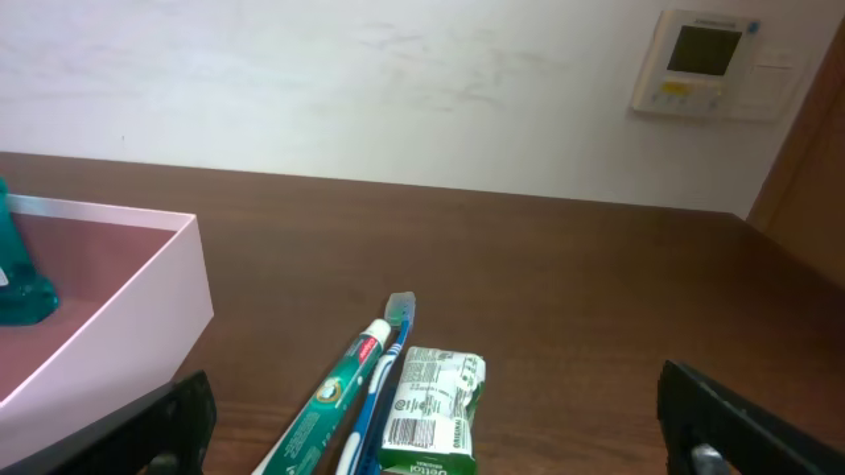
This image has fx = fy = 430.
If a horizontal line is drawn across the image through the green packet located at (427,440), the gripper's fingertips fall above it.
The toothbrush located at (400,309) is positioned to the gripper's left.
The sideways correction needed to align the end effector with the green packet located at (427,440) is 0.4 centimeters right.
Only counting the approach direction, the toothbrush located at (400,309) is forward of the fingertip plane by 23.0 centimeters.
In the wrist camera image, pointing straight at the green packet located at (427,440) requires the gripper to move down.
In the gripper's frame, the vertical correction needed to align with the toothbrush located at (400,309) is 13.4 centimeters down.
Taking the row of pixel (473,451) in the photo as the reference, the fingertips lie above it.
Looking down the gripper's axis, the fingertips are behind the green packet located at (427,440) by 9.6 centimeters.
